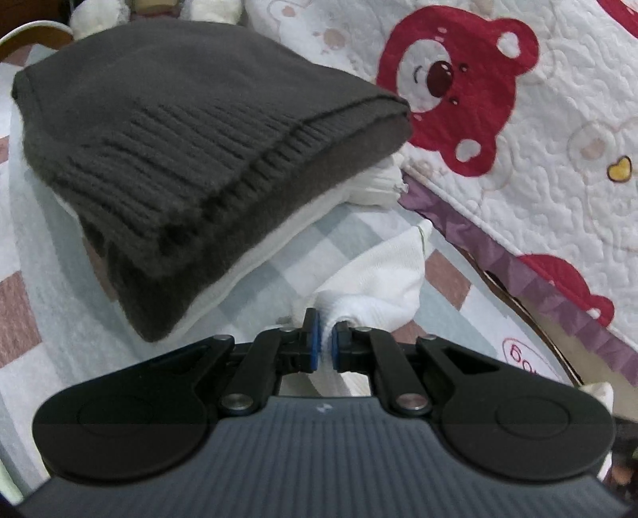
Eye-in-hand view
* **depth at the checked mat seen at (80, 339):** 166 millimetres
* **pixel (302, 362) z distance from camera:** 105 millimetres
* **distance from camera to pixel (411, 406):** 61 millimetres
